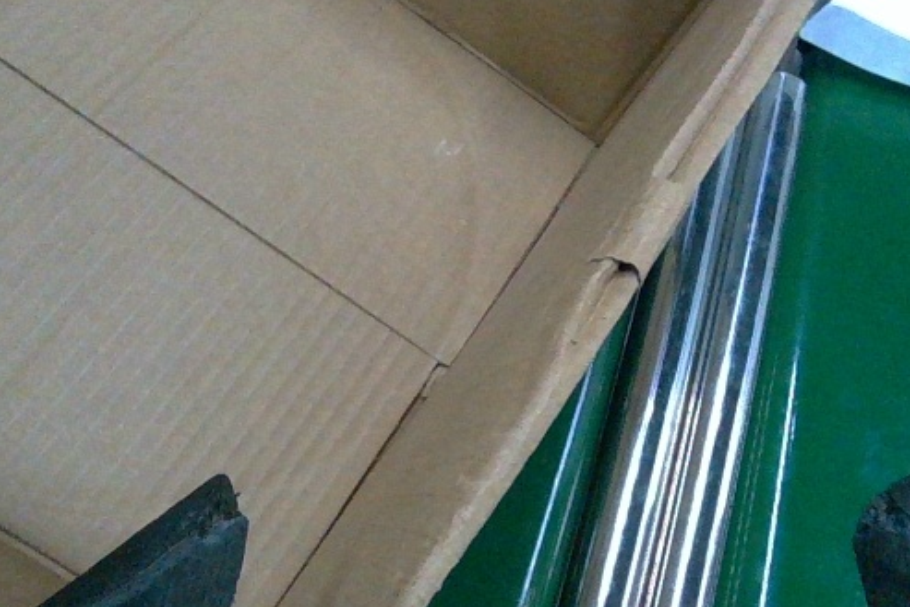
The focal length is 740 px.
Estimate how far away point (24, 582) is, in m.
0.239
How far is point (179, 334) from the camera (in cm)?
30.3
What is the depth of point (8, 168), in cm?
30.4
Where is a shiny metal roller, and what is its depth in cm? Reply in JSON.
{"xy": [693, 436], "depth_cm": 37.1}
